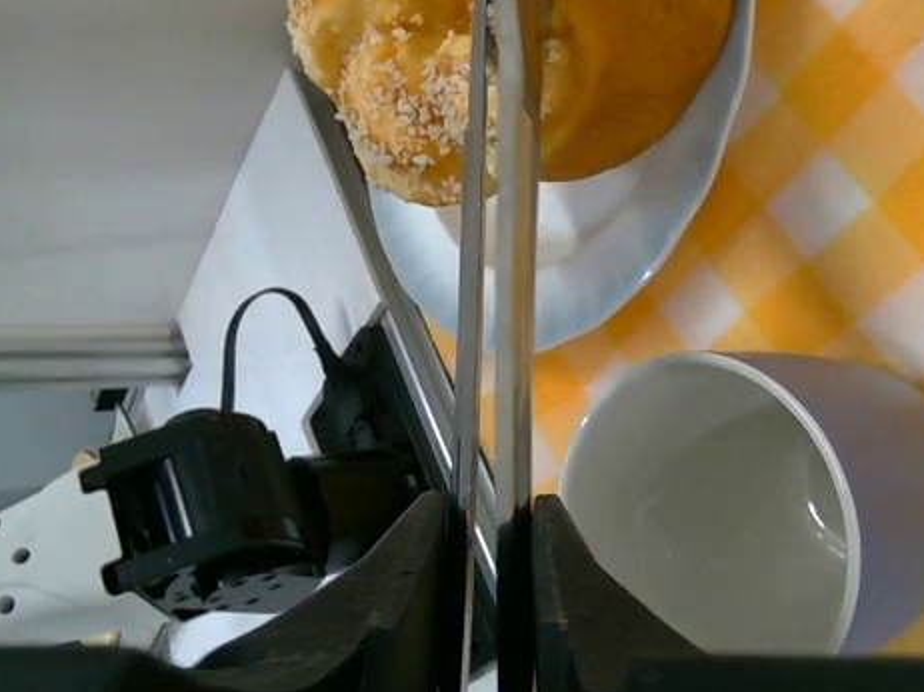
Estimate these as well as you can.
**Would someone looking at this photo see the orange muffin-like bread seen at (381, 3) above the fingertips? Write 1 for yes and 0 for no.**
1

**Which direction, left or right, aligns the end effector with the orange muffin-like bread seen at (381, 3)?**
left

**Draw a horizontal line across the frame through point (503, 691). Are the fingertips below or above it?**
above

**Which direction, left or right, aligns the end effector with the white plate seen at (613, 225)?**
right

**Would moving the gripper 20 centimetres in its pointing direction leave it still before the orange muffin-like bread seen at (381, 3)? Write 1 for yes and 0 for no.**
0

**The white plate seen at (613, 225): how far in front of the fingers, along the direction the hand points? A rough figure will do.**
6 inches

